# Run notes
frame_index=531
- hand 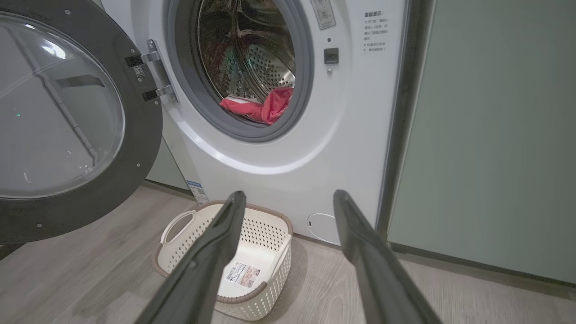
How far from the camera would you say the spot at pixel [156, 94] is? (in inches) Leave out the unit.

20.7

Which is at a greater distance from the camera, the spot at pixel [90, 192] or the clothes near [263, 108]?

clothes near [263, 108]

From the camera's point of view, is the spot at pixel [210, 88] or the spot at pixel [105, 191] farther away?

spot at pixel [210, 88]

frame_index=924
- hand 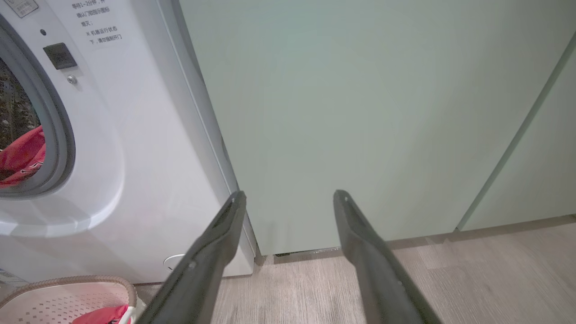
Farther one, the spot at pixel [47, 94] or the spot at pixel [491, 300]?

spot at pixel [491, 300]

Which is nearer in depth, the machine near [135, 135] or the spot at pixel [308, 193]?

machine near [135, 135]

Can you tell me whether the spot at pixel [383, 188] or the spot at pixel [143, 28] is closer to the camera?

spot at pixel [143, 28]

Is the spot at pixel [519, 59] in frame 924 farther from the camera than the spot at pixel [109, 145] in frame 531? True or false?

false

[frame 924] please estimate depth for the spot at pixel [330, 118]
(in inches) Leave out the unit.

10.8

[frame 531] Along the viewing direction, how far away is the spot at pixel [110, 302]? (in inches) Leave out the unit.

23.5

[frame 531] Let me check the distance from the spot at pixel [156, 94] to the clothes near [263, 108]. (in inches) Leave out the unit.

10.2

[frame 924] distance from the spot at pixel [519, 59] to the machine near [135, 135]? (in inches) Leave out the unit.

18.1

